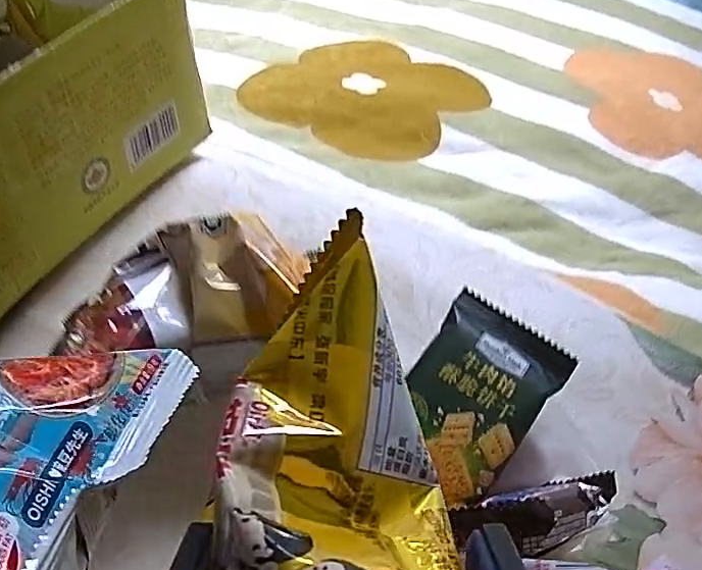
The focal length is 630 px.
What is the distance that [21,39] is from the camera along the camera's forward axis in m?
0.440

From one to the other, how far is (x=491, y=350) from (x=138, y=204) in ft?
0.775

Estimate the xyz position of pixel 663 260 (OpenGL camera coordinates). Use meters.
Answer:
(0.312, 0.034, -0.574)

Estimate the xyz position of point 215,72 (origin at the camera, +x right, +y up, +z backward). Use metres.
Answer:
(-0.179, 0.291, -0.801)

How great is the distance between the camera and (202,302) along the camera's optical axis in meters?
0.229

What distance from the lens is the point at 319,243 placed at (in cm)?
33.4

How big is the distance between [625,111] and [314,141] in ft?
1.313

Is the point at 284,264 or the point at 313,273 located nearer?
the point at 313,273

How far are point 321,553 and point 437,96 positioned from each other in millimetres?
728

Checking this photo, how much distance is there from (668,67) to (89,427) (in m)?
0.925

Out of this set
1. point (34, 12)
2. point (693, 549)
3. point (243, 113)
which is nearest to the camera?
point (693, 549)

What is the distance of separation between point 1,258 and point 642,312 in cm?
45.3

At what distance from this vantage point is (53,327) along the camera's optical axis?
0.989 ft

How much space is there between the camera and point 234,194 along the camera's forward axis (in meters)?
0.366

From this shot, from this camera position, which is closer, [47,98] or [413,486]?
[413,486]

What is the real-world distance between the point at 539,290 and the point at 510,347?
0.093 meters

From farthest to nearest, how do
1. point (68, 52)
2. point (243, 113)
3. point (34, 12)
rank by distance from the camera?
point (243, 113) > point (34, 12) > point (68, 52)

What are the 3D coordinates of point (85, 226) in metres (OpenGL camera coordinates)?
(-0.147, 0.036, -0.326)

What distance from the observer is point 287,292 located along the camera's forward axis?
0.733 ft

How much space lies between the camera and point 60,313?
0.308m

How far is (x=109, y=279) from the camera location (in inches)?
9.31

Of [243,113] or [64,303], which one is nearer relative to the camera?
[64,303]

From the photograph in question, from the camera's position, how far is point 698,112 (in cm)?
74.0
